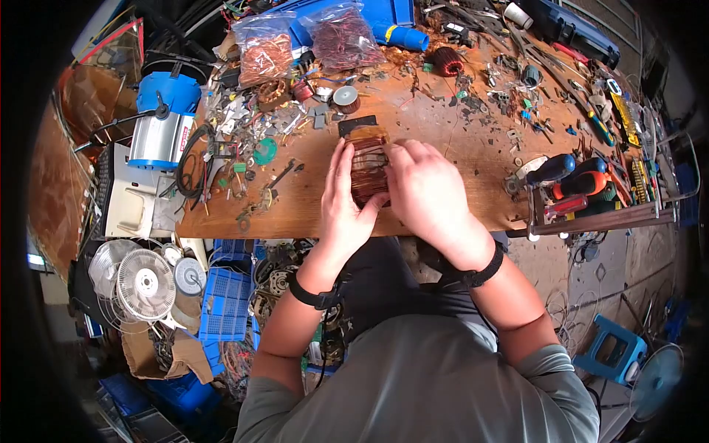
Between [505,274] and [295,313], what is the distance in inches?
11.99

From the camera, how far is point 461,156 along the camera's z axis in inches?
16.19

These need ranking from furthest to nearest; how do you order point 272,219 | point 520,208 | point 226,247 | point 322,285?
point 226,247 > point 272,219 > point 520,208 > point 322,285

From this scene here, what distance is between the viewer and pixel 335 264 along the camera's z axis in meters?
0.317

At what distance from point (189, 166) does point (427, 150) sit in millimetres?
717

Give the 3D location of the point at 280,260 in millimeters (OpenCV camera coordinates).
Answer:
(-335, 147, 783)

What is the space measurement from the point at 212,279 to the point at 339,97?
3.275 feet

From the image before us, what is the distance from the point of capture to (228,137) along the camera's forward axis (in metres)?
0.515

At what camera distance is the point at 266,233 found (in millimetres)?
474

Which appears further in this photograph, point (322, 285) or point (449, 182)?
point (322, 285)

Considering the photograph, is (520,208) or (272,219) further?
(272,219)

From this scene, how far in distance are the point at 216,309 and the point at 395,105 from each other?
1169mm

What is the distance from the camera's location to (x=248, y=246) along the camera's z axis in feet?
3.744

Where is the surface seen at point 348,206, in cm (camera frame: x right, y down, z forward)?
(-3.1, -1.8, 29.6)

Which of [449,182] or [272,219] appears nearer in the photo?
[449,182]

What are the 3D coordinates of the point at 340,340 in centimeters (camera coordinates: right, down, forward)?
(-11.1, 42.1, 71.2)

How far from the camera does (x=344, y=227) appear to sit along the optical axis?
30.1 centimetres

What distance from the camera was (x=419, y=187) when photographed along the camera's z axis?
222mm

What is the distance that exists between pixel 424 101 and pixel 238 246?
1.141 meters

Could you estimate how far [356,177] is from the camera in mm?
315

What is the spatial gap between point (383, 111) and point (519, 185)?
12.71 inches

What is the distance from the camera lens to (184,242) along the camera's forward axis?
0.788m

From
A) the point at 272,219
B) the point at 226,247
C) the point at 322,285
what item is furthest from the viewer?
the point at 226,247
